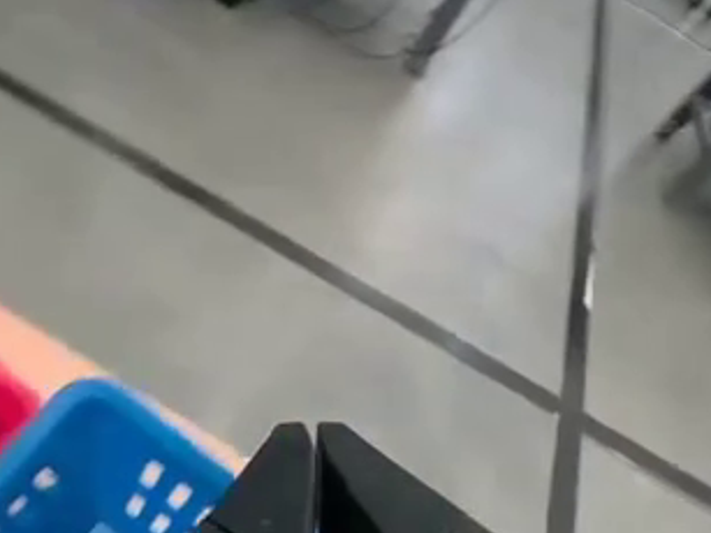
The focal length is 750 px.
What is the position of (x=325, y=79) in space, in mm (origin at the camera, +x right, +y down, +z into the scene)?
(-105, -590, 2455)

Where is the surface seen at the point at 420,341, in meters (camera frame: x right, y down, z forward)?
(0.151, 0.185, 1.856)

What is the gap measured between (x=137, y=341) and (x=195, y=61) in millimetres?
1057

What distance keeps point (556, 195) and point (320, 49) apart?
3.042 feet

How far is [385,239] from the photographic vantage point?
2.058 metres

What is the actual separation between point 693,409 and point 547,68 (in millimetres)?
1672

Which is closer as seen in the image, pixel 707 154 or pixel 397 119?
pixel 397 119

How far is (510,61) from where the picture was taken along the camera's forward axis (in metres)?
3.208

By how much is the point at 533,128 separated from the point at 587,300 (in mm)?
837

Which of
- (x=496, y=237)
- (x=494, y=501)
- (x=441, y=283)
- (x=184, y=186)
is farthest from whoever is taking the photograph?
(x=496, y=237)

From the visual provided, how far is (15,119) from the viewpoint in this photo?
1705mm

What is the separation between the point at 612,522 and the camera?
1.746 meters

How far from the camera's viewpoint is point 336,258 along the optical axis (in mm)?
1909

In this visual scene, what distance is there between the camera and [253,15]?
2.524m

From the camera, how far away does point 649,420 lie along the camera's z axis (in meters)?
2.070

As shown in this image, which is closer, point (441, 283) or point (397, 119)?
point (441, 283)

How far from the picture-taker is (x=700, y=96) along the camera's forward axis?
11.513 ft

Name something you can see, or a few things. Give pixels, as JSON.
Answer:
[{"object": "blue basket", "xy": [61, 522]}]
